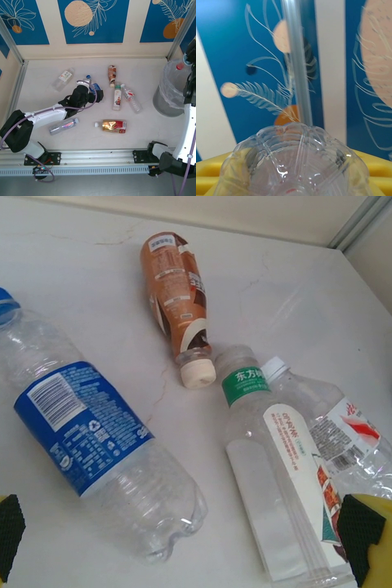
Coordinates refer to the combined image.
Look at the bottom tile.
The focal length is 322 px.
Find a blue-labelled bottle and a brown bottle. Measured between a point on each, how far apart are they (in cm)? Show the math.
Blue-labelled bottle: pixel (86, 432), depth ≈ 19.9 cm
Brown bottle: pixel (176, 294), depth ≈ 30.7 cm
Gap across the image ≈ 13.1 cm
Depth gap = 30.7 - 19.9 = 10.8 cm
Distance = √(gap across the image² + depth gap²) = √(13.1² + 10.8²) = 17.0 cm
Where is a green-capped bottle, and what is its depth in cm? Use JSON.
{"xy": [270, 465], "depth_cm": 23.3}
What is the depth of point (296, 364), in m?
0.394
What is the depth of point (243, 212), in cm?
53.3
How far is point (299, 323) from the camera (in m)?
0.446
